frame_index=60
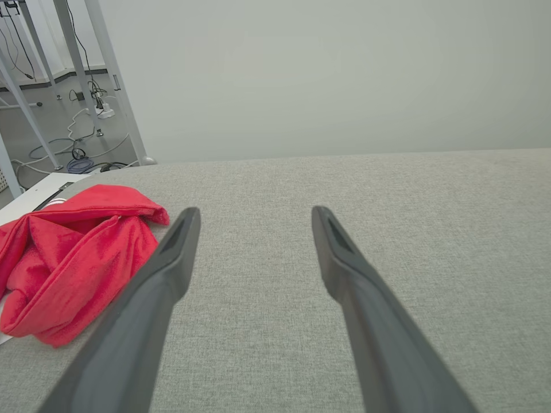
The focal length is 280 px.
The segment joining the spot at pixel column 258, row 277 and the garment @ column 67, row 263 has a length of 6.3 in.
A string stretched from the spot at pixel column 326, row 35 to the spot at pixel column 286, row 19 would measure 3.3 in.
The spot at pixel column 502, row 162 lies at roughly 17.3 in from the camera.
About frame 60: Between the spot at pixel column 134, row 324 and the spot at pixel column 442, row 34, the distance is 27.9 in.
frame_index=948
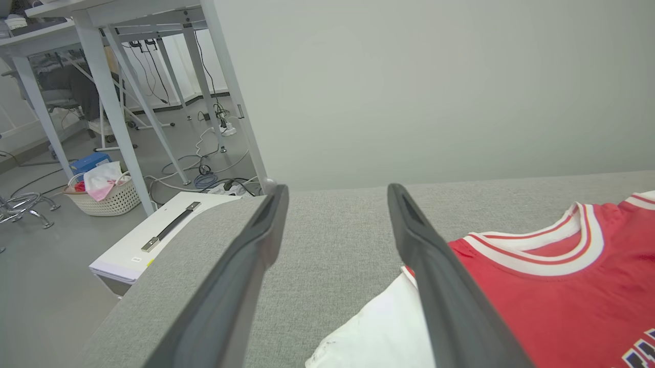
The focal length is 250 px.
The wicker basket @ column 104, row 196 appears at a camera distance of 39.9 in.
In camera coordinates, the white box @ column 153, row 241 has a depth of 25.8 in.
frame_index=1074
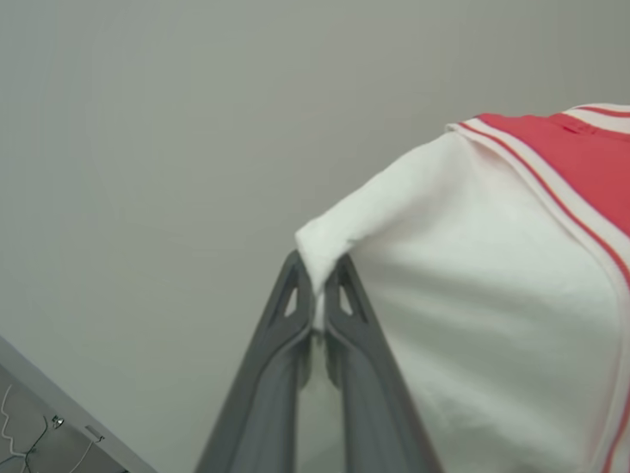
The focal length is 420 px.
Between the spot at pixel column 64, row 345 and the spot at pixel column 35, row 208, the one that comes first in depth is the spot at pixel column 35, row 208.
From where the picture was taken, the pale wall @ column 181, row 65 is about 16.1 in away.
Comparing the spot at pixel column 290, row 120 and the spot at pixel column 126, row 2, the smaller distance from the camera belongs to the spot at pixel column 126, row 2.
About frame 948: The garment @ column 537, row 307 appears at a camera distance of 7.7 in.
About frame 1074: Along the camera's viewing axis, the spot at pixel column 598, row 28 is 20.8 in out.
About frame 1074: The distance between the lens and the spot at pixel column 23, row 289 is 17.8 in.
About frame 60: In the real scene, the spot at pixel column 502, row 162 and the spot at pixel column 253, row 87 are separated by 18.1 in, point to point.
